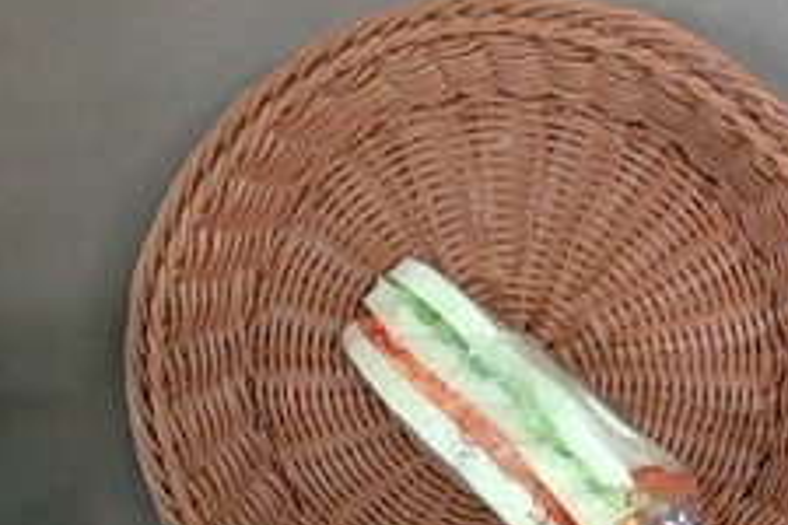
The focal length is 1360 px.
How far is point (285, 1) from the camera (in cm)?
53.2
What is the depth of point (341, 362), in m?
0.560
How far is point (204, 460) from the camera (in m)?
0.547
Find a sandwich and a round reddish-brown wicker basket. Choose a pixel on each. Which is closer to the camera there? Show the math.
Sandwich: pixel (523, 428), depth ~ 48.3 cm
Round reddish-brown wicker basket: pixel (236, 260), depth ~ 53.8 cm
Depths: 48.3 < 53.8
Answer: sandwich
